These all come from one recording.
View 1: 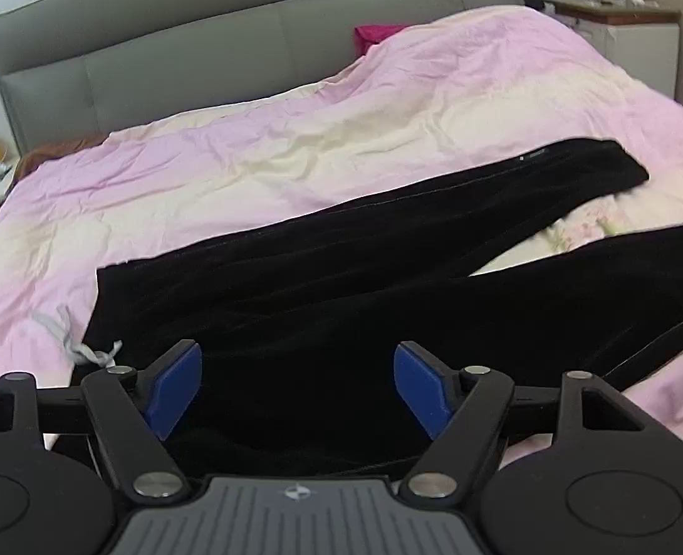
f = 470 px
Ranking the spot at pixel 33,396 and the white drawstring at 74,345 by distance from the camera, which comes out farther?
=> Checking the spot at pixel 33,396 against the white drawstring at 74,345, the farther from the camera turns out to be the white drawstring at 74,345.
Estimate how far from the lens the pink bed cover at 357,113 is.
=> The pink bed cover at 357,113 appears at a camera distance of 0.855 metres.
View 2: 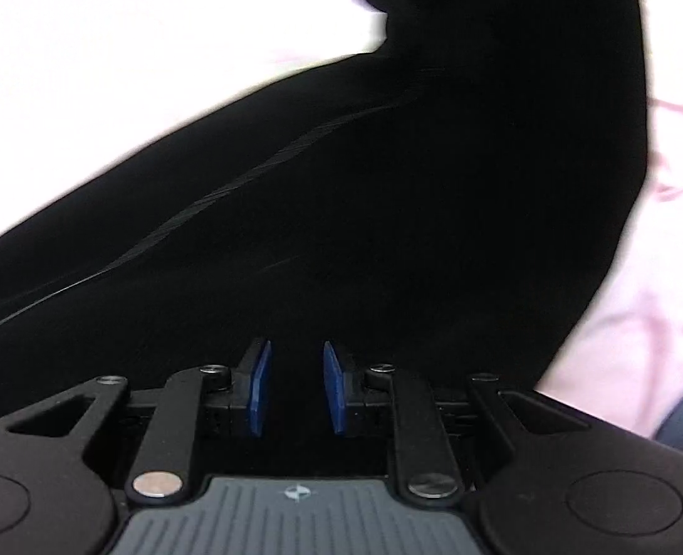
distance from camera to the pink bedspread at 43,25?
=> The z-distance from the camera to the pink bedspread at 43,25 is 0.335 metres.
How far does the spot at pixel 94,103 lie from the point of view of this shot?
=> The depth of the spot at pixel 94,103 is 0.286 metres.
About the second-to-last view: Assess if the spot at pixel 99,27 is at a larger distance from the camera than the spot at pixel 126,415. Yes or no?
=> Yes.
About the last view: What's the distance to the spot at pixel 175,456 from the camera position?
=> The spot at pixel 175,456 is at a depth of 0.067 metres.
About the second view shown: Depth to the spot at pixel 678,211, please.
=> Looking through the camera, the spot at pixel 678,211 is about 0.270 metres away.
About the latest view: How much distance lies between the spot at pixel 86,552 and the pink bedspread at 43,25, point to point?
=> Measured point to point, the spot at pixel 86,552 and the pink bedspread at 43,25 are 0.478 metres apart.
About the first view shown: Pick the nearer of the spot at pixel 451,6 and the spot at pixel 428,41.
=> Of the spot at pixel 451,6 and the spot at pixel 428,41, the lower depth value goes to the spot at pixel 428,41.
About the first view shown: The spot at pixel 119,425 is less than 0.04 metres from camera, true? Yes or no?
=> No.
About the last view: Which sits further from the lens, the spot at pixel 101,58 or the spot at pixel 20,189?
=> Of the spot at pixel 20,189 and the spot at pixel 101,58, the one sitting further away is the spot at pixel 101,58.
